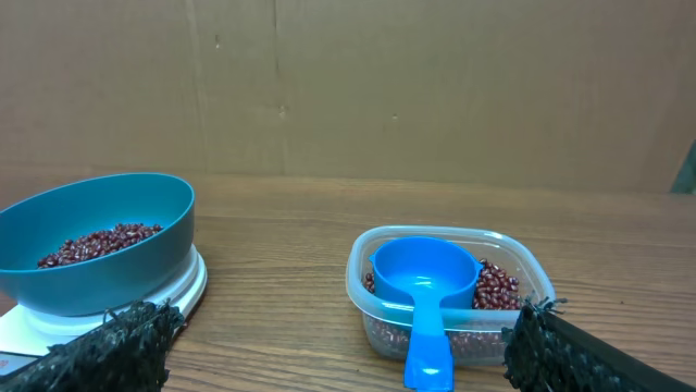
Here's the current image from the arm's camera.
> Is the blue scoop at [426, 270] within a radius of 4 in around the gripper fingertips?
No
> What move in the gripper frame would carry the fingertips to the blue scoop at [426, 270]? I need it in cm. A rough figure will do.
Right 8 cm, then down 13 cm, then forward 20 cm
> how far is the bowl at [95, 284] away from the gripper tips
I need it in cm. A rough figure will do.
25 cm
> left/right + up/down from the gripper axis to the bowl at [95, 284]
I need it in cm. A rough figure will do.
Left 19 cm, then down 10 cm
